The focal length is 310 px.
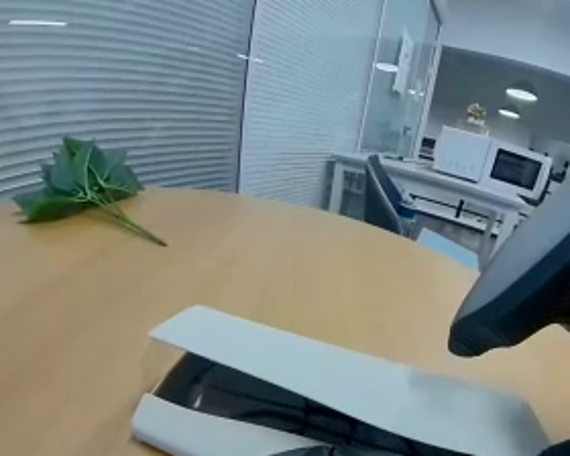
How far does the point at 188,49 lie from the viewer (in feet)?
2.799

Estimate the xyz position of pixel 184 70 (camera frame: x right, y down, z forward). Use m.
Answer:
(-0.287, -0.453, 0.860)

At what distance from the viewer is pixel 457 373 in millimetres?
163

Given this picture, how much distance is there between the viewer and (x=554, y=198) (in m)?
0.090

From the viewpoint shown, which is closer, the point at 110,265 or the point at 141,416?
the point at 141,416

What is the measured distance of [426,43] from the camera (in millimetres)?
3033

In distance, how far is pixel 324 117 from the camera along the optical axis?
1639mm

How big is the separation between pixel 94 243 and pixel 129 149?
537 millimetres

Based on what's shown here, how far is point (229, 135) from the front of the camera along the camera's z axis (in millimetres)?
1076

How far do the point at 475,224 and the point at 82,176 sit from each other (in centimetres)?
369.3

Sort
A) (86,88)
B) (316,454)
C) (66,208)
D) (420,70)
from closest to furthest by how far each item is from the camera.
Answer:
(316,454) → (66,208) → (86,88) → (420,70)

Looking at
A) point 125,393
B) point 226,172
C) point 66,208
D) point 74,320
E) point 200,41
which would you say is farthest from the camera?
point 226,172

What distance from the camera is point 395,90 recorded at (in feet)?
8.316

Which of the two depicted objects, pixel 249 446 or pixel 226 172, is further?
pixel 226 172

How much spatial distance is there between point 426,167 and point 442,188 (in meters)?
0.377

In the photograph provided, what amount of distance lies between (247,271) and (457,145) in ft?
5.822

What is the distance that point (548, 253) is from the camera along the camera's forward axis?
79 mm

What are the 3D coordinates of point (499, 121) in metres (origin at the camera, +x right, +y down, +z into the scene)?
(3.223, -1.825, 4.136)

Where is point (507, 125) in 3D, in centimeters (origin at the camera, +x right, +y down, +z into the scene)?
(334.7, -177.2, 409.1)

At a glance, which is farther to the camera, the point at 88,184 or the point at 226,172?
the point at 226,172

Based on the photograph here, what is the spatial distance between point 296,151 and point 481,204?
94.2cm

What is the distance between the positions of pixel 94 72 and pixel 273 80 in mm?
712

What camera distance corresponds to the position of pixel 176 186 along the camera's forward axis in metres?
0.927
